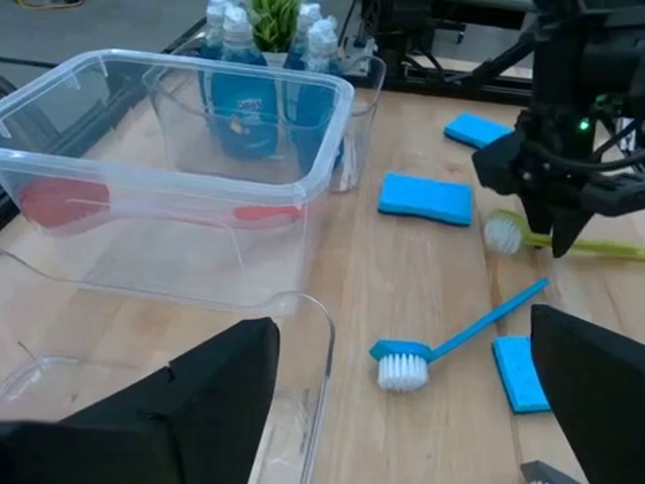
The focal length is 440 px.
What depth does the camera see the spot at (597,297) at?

It's about 15.9 inches away.

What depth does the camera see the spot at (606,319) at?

It's about 15.1 inches away.

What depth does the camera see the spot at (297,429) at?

It's about 12.3 inches away.

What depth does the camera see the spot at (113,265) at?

It's about 15.1 inches away.

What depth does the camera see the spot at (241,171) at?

It's about 21.0 inches away.

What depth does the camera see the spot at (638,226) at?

It's about 19.0 inches away.

